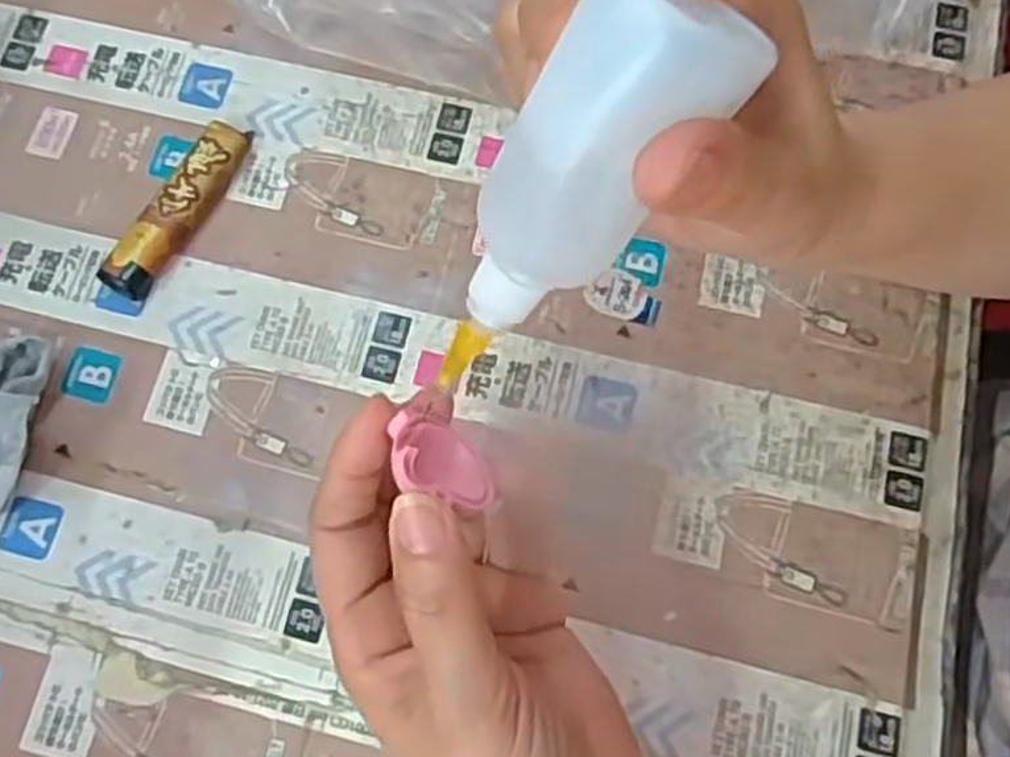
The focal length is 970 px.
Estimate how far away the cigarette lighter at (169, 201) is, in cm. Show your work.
Opposite edges: (238, 129), (114, 292)
Real size ≈ 8.2 cm
Size in the image = √((238 − 114)² + (292 − 129)²) = 205 px
Depth = focal length × real size ÷ size in the image = 970 × 8.2 ÷ 205 = 38.8 cm
